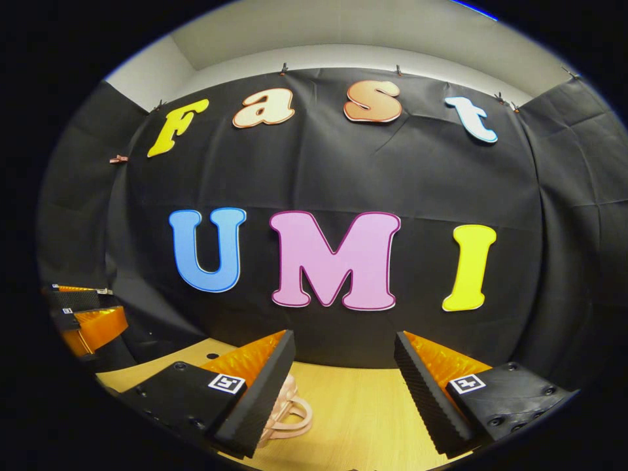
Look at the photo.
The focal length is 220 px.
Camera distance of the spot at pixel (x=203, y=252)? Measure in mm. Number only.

645

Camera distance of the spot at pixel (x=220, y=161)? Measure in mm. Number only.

639

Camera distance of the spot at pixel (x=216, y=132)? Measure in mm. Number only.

629

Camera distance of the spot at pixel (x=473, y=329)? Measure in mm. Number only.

477

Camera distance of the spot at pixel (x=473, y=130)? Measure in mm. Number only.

492

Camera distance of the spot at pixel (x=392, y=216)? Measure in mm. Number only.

535

